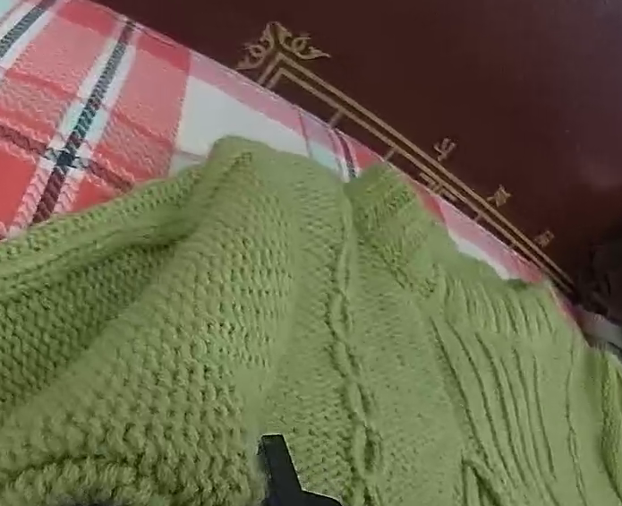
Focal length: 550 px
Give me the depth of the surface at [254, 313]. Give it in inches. 5.6 in.
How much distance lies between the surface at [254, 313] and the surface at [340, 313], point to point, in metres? 0.064 m.
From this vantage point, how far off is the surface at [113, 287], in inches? 5.9 in.
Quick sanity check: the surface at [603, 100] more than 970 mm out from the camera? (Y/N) N.
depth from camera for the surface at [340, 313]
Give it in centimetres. 20.1 cm.
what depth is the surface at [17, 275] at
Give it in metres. 0.128 m.
